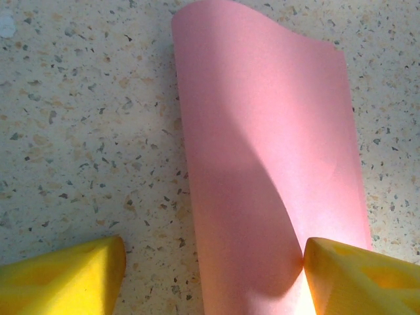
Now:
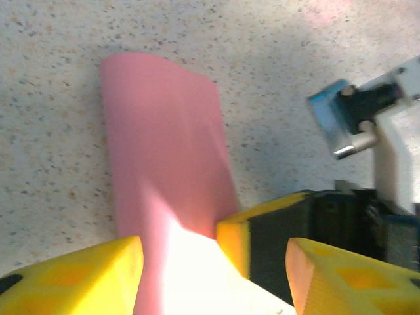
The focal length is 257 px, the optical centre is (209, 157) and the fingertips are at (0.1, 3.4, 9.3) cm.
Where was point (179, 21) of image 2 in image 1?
out of view
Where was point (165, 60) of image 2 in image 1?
[265, 10]
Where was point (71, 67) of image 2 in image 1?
[136, 13]
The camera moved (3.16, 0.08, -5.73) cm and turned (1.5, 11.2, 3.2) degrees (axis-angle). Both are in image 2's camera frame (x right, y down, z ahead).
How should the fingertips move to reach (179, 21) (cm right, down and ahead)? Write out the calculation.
In image 1: out of view, so can't triangulate
Estimated depth ≈ 19.3 cm
Right of the camera = (x − centre x) × depth / focal length = (179 − 209) × 19.3 / 257 = -2.3 cm
Down from the camera = (y − centre y) × depth / focal length = (21 − 157) × 19.3 / 257 = -10.2 cm
From the fingertips = (right, down, depth) − fingertips = (-2.3, -10.2, 19.3) − (0.1, 3.4, 9.3) = (-2.4, -13.6, 10.0) cm
Would the fingertips close on that exact spot? no
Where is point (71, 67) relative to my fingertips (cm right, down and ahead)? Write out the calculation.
In image 1: (136, 13)
Lens distortion: small
With the camera's turn undone = (136, 13) rotated by (-1.5, -11.2, -3.2) degrees = (71, 16)
Disparity in y = 16 − 67 = -51 px
Pixels from centre = 16 − 157 = -141 px
Depth = (focal length × move down − pixels from centre × move ahead) / disparity = (257 × 0.08 − (-141) × (-5.73)) / (-51) = (20.56 − 807.93) / (-51) = -787.37 / (-51) = 15.4 cm
Right of the camera ≈ -8.4 cm
Down from the camera ≈ -5.5 cm
From the fingertips = (right, down, depth) − fingertips = (-8.4, -5.5, 15.4) − (0.1, 3.4, 9.3) = (-8.5, -8.9, 6.1) cm
Would the fingertips close on that exact spot? no
